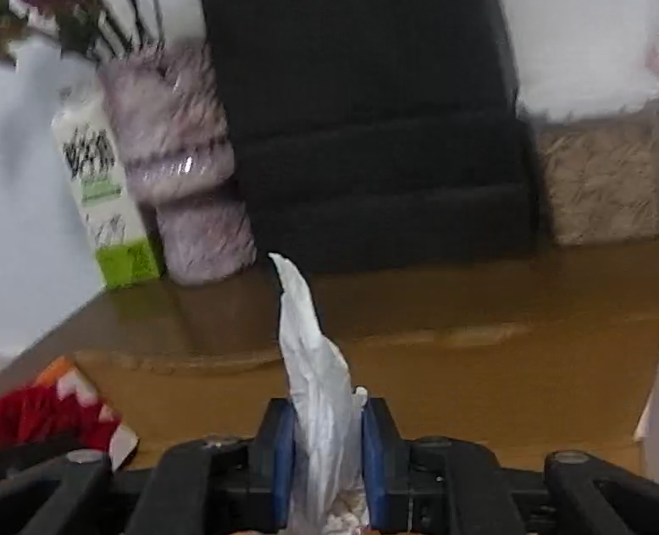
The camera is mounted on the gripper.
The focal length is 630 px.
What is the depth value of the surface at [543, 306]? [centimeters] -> ~43.5 cm
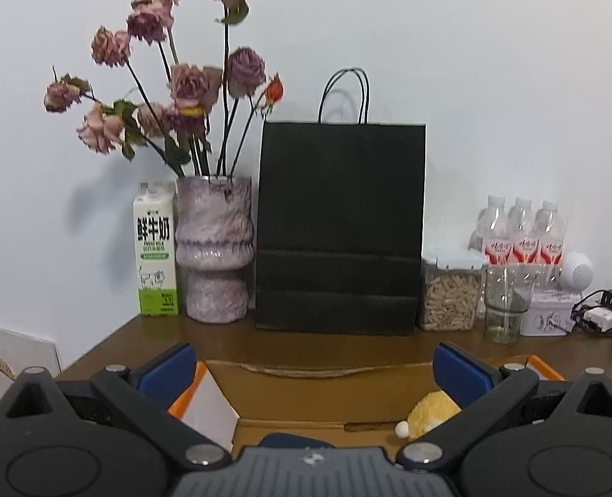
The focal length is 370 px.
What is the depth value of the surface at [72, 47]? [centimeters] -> ~66.3 cm
